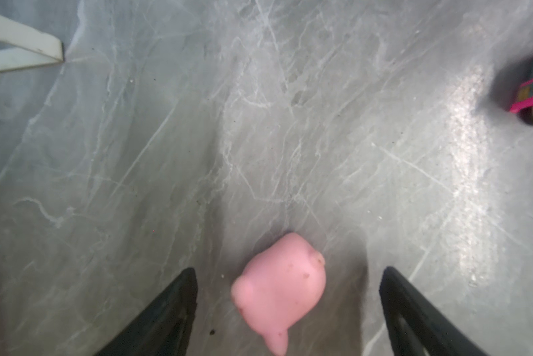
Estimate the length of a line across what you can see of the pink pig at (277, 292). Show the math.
Physical size ≈ 4.1 cm
Endpoints: (252, 328), (311, 246)
Size in pixels = √((311 − 252)² + (328 − 246)²) = 101 px
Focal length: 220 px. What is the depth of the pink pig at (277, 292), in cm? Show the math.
Distance = focal length × physical size / size in pixels = 220 × 4.1 / 101 = 8.9 cm
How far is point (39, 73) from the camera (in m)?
0.139
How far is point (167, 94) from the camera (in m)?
0.124
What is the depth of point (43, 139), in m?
0.140
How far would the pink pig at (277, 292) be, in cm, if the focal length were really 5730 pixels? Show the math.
Distance = focal length × physical size / size in pixels = 5730 × 4.1 / 101 = 232.6 cm
